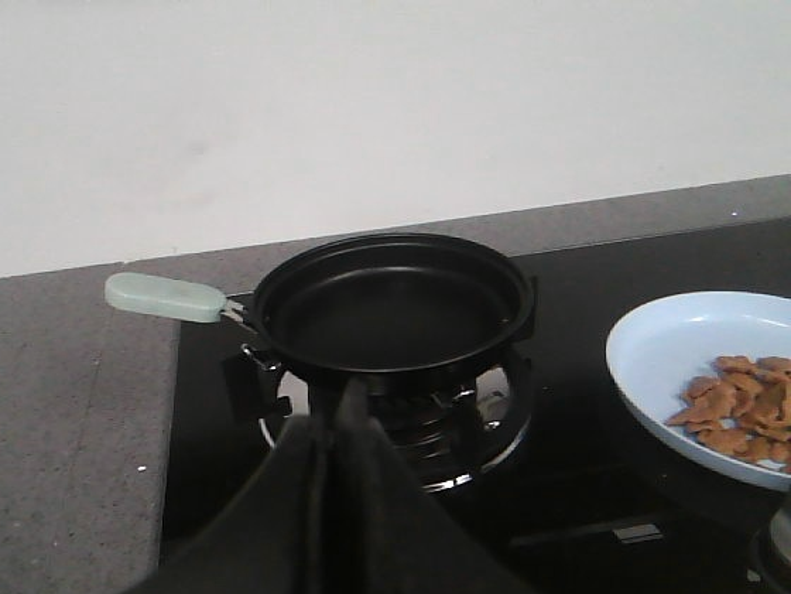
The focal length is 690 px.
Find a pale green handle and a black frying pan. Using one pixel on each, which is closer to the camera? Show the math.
Pale green handle: pixel (139, 293), depth ≈ 37.7 cm
Black frying pan: pixel (410, 311), depth ≈ 44.2 cm
Depths: 37.7 < 44.2
Closer to the camera: pale green handle
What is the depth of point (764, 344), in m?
0.47
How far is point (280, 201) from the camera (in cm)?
66.9
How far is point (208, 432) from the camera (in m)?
0.45
